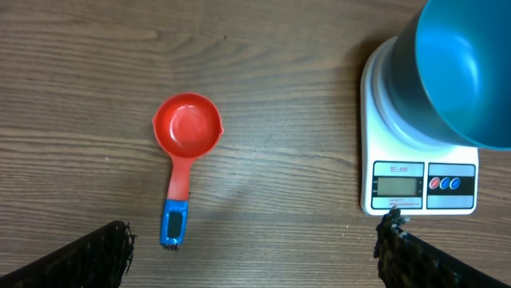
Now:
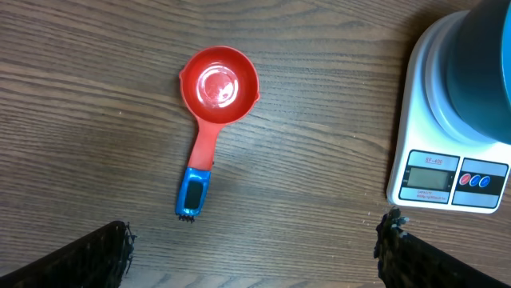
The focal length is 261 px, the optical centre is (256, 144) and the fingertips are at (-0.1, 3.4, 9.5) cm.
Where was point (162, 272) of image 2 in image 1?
out of view
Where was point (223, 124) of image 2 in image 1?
[195, 158]
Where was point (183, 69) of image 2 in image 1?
[155, 116]
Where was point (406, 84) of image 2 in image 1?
[361, 103]
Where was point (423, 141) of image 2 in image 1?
[385, 152]
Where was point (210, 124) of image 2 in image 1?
[182, 159]
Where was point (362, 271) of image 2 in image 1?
[350, 285]
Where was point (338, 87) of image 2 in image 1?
[299, 113]
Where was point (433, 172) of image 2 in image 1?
[401, 179]
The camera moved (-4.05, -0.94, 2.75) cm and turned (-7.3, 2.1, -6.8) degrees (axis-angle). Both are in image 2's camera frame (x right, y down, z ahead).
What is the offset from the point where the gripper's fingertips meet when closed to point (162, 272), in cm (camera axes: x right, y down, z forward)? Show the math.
Same point in image 1: out of view, so can't triangulate
Depth ≈ 23.8 cm
Right of the camera ≈ -8.7 cm
Down from the camera ≈ 11.8 cm
From the fingertips = (right, down, depth) - fingertips = (-8.7, 11.8, 23.8) - (-0.1, 3.4, 9.5) = (-8.6, 8.4, 14.3) cm
Between the fingers? no
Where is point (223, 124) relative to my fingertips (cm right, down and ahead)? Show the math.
Same point in image 1: (195, 158)
Lens distortion: small
Corrected for the turn = (195, 158) rotated by (7.3, -2.1, 6.8) degrees = (185, 117)
Disparity in x = 185 - 223 = -38 px
Pixels from centre = 185 - 256 = -71 px
Depth = (focal length × move right - pixels from centre × move ahead) / disparity = (261 × (-4.05) - (-71) × 2.75) / (-38) = (-1057.05 - (-195.25)) / (-38) = -861.8 / (-38) = 22.7 cm
Right of the camera = (x - centre x) × depth / focal length = (223 - 256) × 22.7 / 261 = -2.9 cm
Down from the camera = (y - centre y) × depth / focal length = (124 - 144) × 22.7 / 261 = -1.7 cm
From the fingertips = (right, down, depth) - fingertips = (-2.9, -1.7, 22.7) - (-0.1, 3.4, 9.5) = (-2.8, -5.1, 13.2) cm
Between the fingers? no
